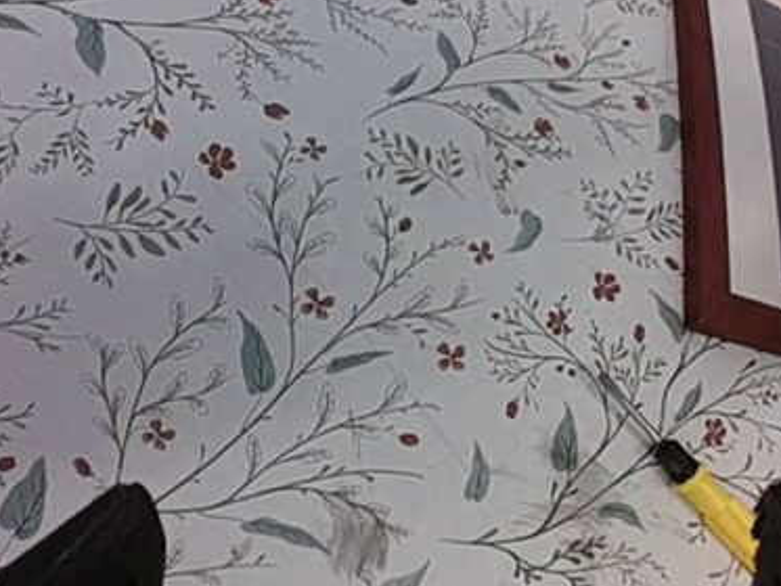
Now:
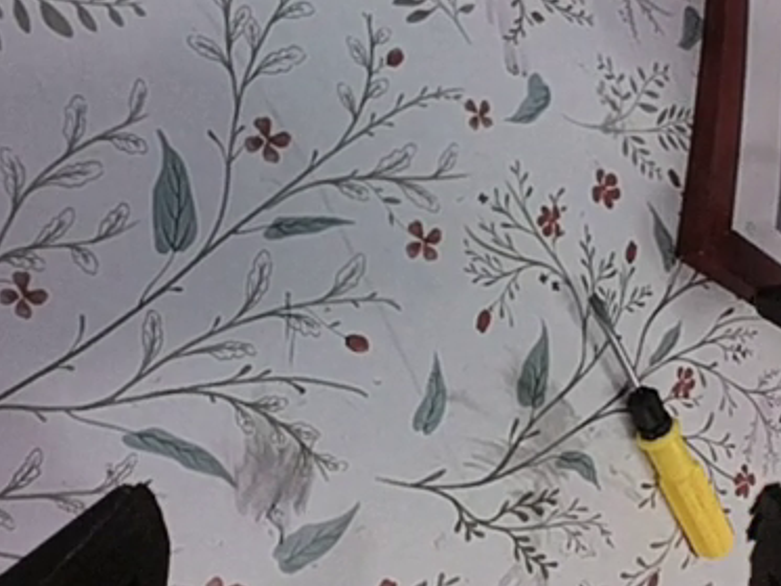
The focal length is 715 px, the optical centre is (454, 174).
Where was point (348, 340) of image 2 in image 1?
[402, 438]
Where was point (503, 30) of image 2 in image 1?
[491, 182]
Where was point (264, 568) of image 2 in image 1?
out of view
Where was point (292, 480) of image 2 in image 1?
[372, 546]
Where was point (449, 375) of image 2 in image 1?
[489, 455]
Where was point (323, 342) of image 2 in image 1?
[382, 442]
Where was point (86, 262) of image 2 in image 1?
[200, 407]
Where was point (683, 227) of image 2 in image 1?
[688, 302]
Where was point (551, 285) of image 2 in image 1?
[568, 372]
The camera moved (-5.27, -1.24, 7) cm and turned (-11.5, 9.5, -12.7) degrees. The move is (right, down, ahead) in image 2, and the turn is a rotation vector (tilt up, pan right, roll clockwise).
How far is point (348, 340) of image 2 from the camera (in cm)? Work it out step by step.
Same point in image 1: (402, 438)
Lens distortion: too large to triangulate
Depth by eye ≈ 21.7 cm
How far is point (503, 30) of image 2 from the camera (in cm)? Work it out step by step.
Same point in image 1: (491, 182)
Lens distortion: small
With the camera's turn undone = (491, 182) rotated by (11.5, -9.5, 12.7) degrees = (386, 32)
Parallax in x = 386 − 503 = -117 px
Pixels from centre = 386 − 454 = -68 px
Depth = (focal length × move right − pixels from centre × move ahead) / parallax = (715 × (-5.27) − (-68) × 7) / (-117) = (-3768.05 − (-476)) / (-117) = -3292.05 / (-117) = 28.1 cm
